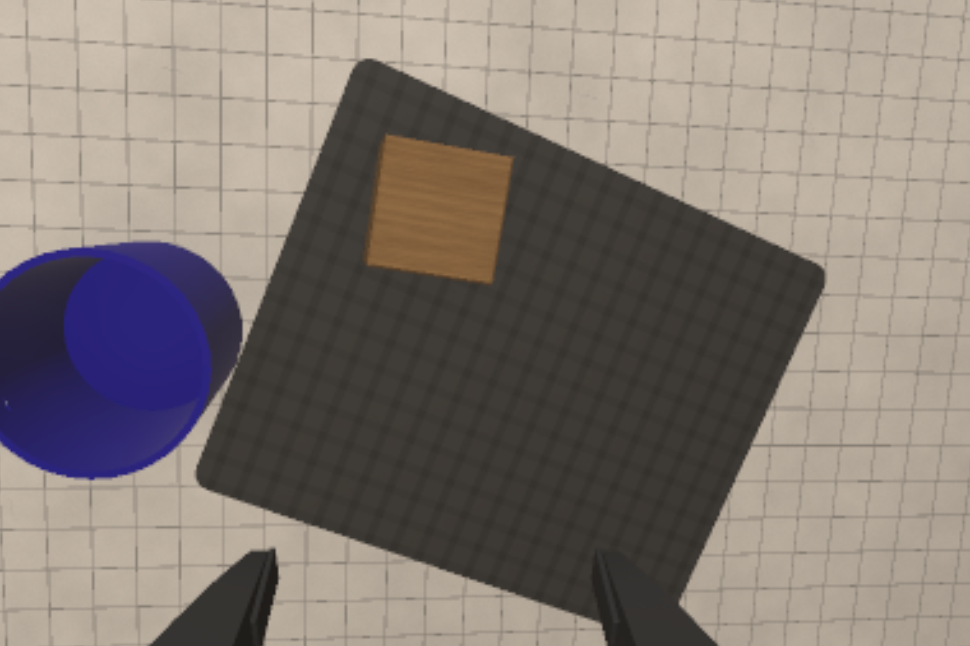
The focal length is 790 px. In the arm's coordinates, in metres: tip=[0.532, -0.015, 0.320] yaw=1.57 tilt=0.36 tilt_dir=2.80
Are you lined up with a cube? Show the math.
Cube: at (437, 210)
Spot straight below the gripper: (375, 352)
Gap right in the image ~ 0.024 m
Gap up in the image ~ 0.069 m
Image right, in the arm's axes = (cos(yaw), sin(yaw)) = (cos(1.57), sin(1.57)) = (0.001, 1.000)
Image up, in the arm's axes = (-sin(yaw), cos(yaw)) = (-1.000, 0.001)
Move = gap right * image right + gap up * image up = 0.024 * (0.001, 1.000) + 0.069 * (-1.000, 0.001) = (-0.069, 0.024) m
New position = tip + move = (0.532, -0.015) + (-0.069, 0.024) = (0.463, 0.009) m
Length of the move = sqrt((-0.069)**2 + 0.024**2) = 0.073 m
Lined up (within 0.02 m)? 0.073 >= 0.02, so no
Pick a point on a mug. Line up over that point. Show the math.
Mug: at (98, 356)
Spot straight below the gripper: (375, 352)
Gap right in the image ~ -0.129 m
Gap up in the image ~ 0.001 m
Image right, in the arm's axes = (cos(yaw), sin(yaw)) = (cos(1.57), sin(1.57)) = (0.001, 1.000)
Image up, in the arm's axes = (-sin(yaw), cos(yaw)) = (-1.000, 0.001)
Move = gap right * image right + gap up * image up = -0.129 * (0.001, 1.000) + 0.001 * (-1.000, 0.001) = (-0.001, -0.129) m
New position = tip + move = (0.532, -0.015) + (-0.001, -0.129) = (0.531, -0.144) m
Length of the move = sqrt((-0.001)**2 + (-0.129)**2) = 0.129 m
Already lined up (within 0.02 m)? 0.129 >= 0.02, so no
